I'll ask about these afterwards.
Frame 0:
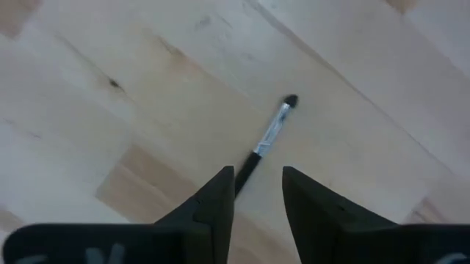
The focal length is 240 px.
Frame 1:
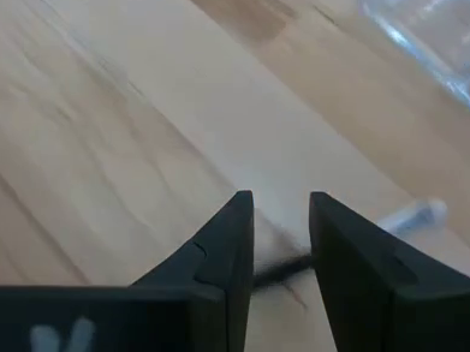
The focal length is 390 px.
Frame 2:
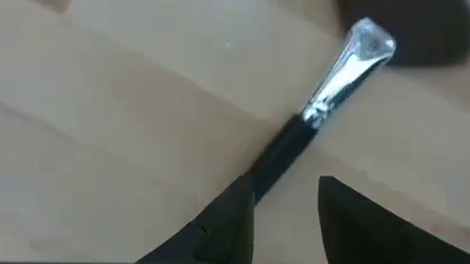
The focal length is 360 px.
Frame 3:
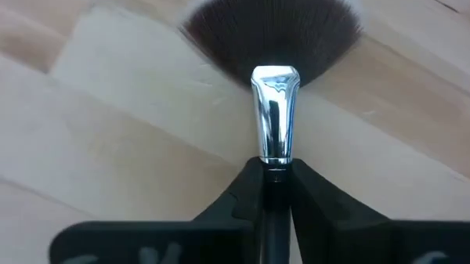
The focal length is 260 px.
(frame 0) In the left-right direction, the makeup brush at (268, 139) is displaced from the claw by 0.007 m right.
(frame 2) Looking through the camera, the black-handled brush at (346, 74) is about 0.150 m away.
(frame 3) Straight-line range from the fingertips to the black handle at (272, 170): 0.018 m.
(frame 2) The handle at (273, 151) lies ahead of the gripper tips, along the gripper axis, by 0.042 m.
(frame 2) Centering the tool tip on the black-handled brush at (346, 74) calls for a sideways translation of 0.029 m right.
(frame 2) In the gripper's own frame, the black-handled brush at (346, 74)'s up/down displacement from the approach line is 0.023 m up.
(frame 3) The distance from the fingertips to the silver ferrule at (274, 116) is 0.029 m.
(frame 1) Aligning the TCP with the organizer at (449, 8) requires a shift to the right.
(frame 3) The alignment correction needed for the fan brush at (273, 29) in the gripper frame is 0.002 m left and 0.055 m up.
